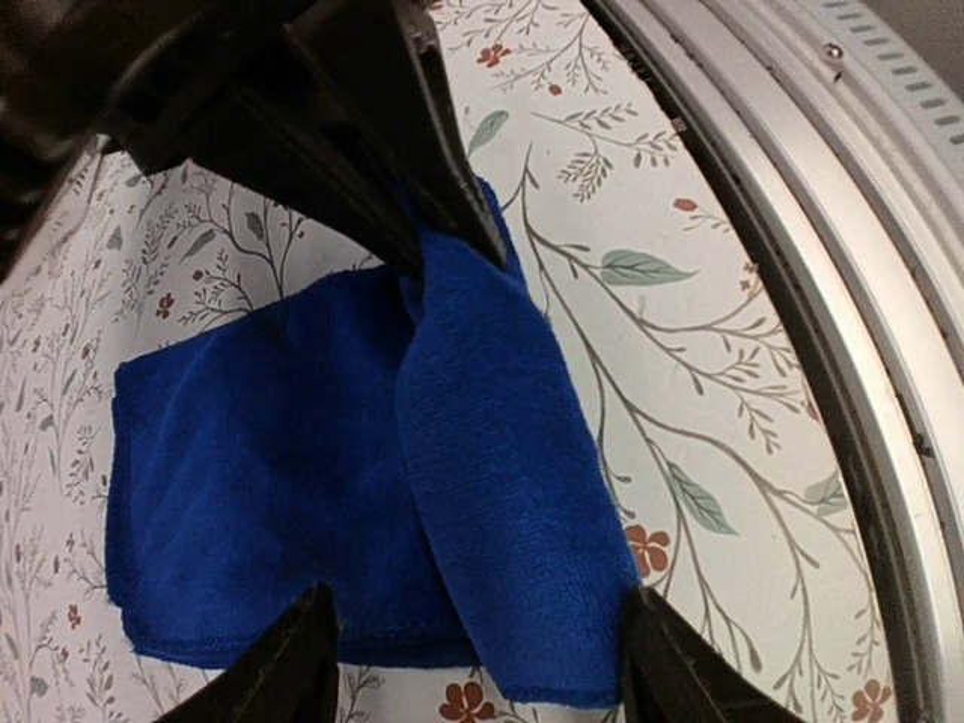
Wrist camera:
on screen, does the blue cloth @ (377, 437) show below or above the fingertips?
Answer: Above
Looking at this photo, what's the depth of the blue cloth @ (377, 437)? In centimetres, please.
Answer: Approximately 16.9 centimeters
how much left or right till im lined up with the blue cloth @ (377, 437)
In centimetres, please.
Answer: Left by 3.5 centimeters
